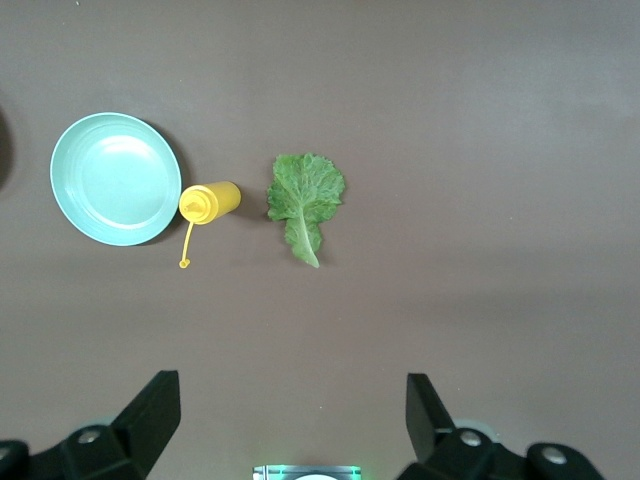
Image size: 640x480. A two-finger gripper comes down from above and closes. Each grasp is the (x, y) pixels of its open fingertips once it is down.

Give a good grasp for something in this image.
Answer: [[206, 178], [207, 227]]

